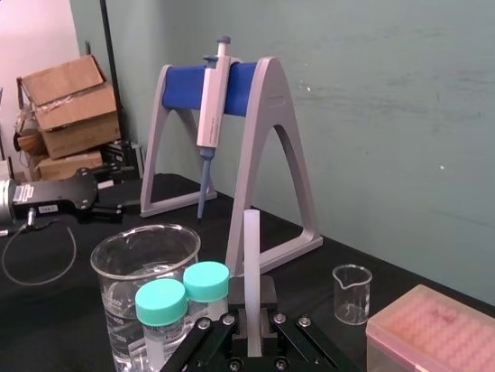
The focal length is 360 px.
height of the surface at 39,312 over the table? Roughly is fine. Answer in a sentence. Its height is 0 cm.
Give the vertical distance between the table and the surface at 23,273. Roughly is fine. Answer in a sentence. It's 0 cm up.
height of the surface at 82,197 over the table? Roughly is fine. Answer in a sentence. Its height is 12 cm.
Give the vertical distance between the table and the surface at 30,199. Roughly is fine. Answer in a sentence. It's 13 cm up.
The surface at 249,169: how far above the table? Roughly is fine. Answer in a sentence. Its height is 14 cm.
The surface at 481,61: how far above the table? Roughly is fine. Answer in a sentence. It's 24 cm up.
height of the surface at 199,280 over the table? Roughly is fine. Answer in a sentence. It's 12 cm up.
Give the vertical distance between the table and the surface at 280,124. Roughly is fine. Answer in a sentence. It's 19 cm up.
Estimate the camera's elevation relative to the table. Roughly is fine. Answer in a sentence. It's 27 cm up.
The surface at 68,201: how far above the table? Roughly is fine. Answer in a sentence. It's 12 cm up.
